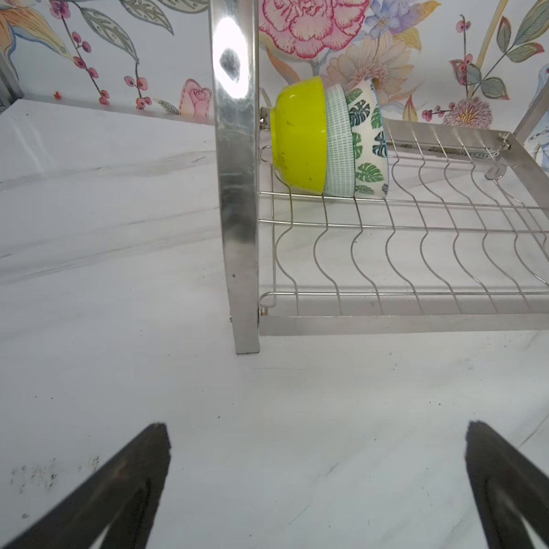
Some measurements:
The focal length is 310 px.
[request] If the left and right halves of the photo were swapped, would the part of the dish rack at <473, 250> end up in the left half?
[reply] yes
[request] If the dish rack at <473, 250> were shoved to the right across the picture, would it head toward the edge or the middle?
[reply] the edge
